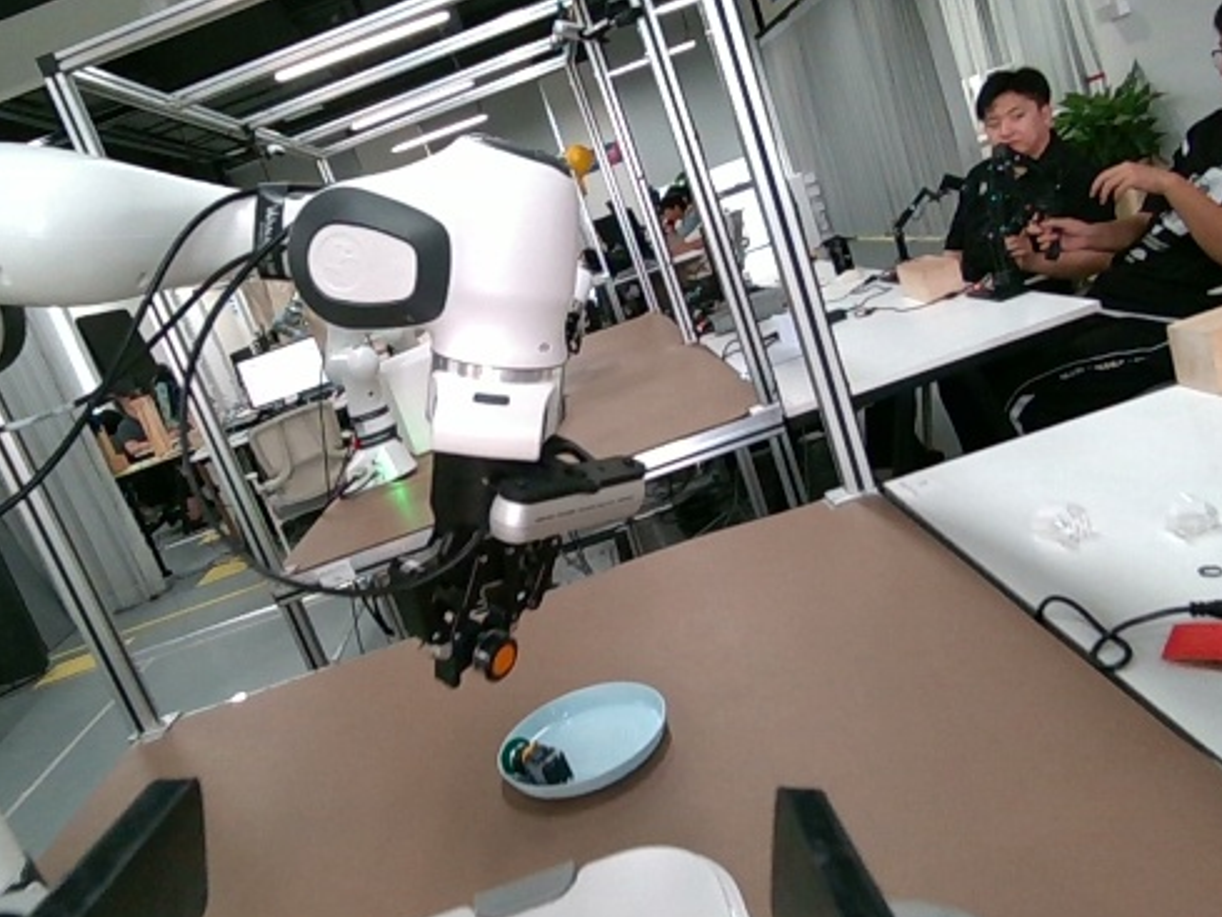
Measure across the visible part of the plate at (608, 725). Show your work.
Actual span ≈ 18.3 cm
Edges: (505, 781), (663, 701)
Span in pixels = √((663 − 505)² + (781 − 701)²) = 177 px
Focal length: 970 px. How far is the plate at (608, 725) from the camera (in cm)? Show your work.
Distance = focal length × actual span ÷ span in pixels = 970 × 18.3 ÷ 177 = 100.3 cm
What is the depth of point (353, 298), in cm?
54.8
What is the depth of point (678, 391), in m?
2.521
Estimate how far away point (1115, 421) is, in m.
1.364
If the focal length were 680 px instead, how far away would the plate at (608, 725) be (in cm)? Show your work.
Distance = focal length × actual span ÷ span in pixels = 680 × 18.3 ÷ 177 = 70.3 cm
